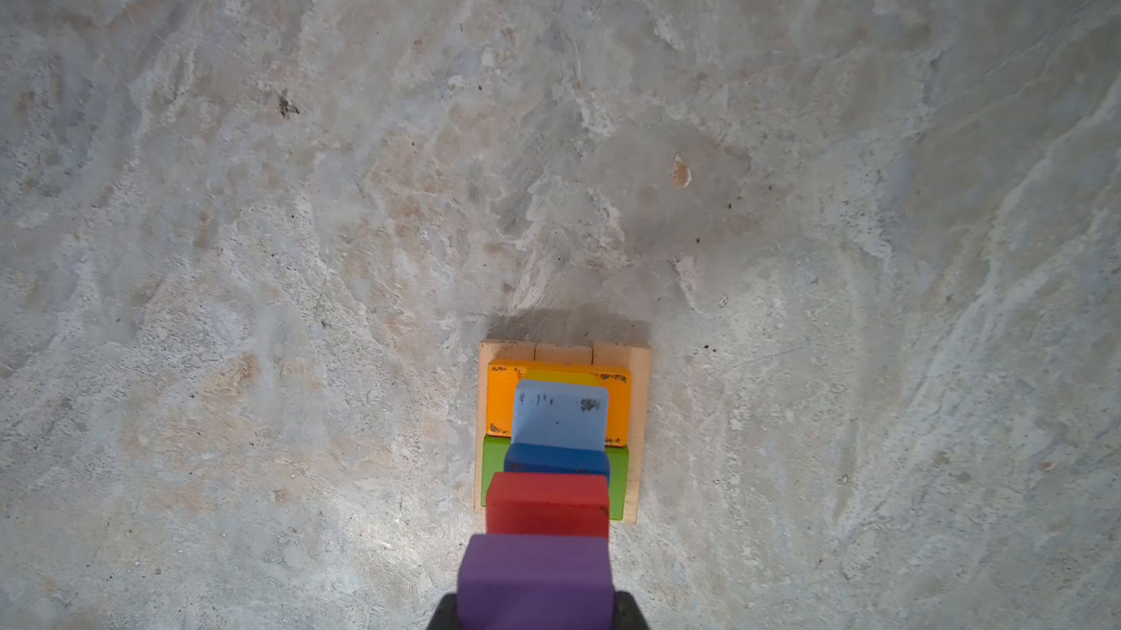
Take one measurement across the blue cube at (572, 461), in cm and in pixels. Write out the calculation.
Actual size ≈ 3.0 cm
Edges: (507, 453), (610, 467)
Size in the image = √((610 - 507)² + (467 - 453)²) = 104 px
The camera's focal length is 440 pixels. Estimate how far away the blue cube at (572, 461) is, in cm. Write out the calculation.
Distance from the camera = focal length · actual size / size in the image = 440 · 3.0 / 104 = 12.7 cm
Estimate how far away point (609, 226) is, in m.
0.20
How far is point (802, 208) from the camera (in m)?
0.19
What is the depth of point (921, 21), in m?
0.17
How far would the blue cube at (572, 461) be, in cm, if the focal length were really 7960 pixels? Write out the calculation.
Distance from the camera = focal length · actual size / size in the image = 7960 · 3.0 / 104 = 229.6 cm
